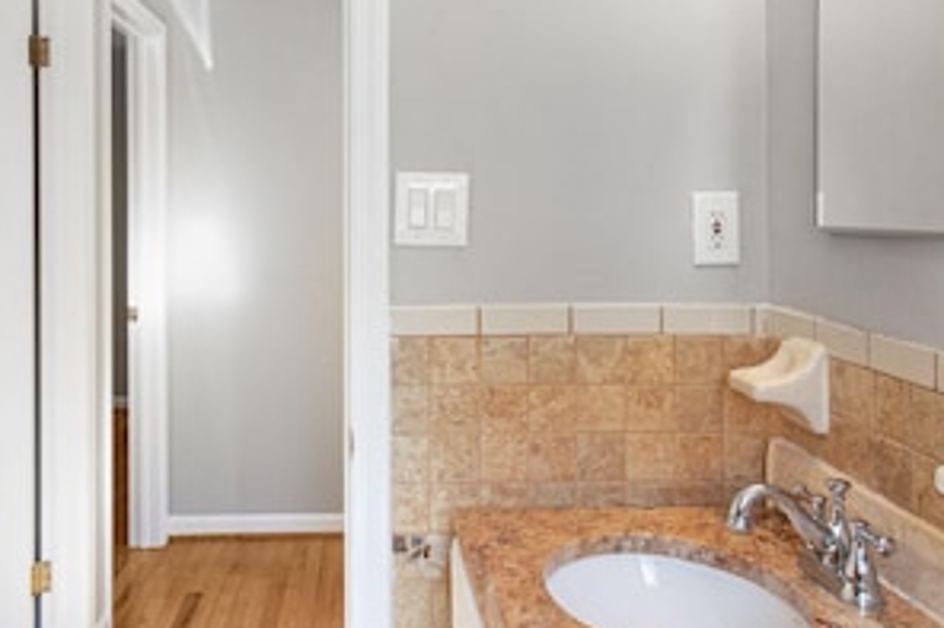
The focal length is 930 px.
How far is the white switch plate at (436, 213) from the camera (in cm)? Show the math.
Opposite edges: (393, 209), (469, 209)
Real span ≈ 13.0 cm
Apparent span = 469 - 393 = 76 px
Depth = focal length · real span / apparent span = 930 · 13.0 / 76 = 159.1 cm
